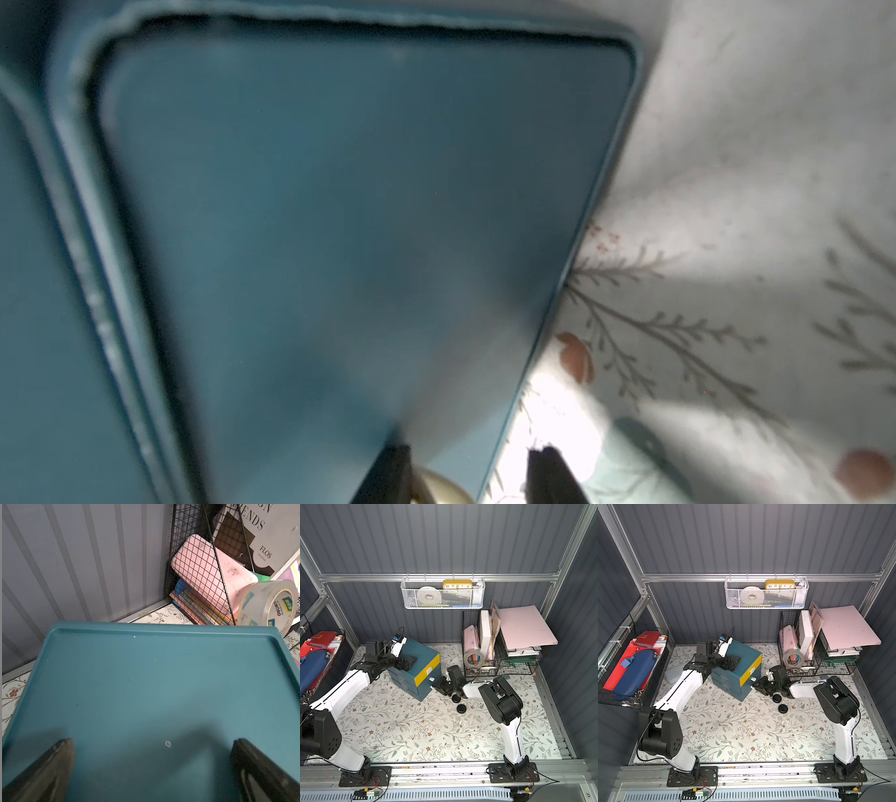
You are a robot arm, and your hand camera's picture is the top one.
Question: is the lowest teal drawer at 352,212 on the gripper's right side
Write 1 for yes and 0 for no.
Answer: 0

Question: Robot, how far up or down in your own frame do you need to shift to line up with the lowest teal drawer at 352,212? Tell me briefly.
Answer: Target offset 2.5 inches up.

